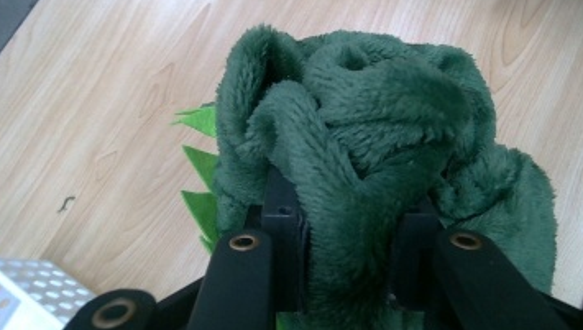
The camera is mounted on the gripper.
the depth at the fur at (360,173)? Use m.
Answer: 0.077 m
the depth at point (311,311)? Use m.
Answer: 0.078 m
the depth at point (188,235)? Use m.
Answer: 0.301 m
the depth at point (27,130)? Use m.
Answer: 0.353 m
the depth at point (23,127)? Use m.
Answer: 0.355 m
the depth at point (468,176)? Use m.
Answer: 0.088 m
